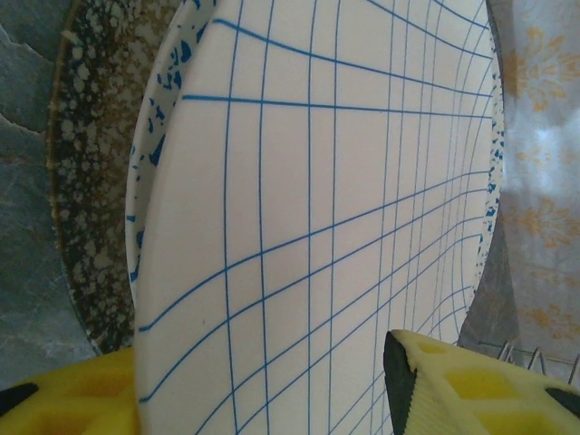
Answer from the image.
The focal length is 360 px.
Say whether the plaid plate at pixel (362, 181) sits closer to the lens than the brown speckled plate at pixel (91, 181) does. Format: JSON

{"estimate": false}

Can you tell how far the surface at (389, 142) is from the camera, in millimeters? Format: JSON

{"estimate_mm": 164}

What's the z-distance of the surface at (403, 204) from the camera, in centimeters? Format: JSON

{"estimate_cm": 18}

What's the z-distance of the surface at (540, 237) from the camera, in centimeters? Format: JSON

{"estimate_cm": 33}

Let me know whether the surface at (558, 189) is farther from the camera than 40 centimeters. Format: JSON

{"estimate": false}

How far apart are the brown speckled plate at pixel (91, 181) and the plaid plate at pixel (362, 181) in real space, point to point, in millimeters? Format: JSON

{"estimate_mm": 106}

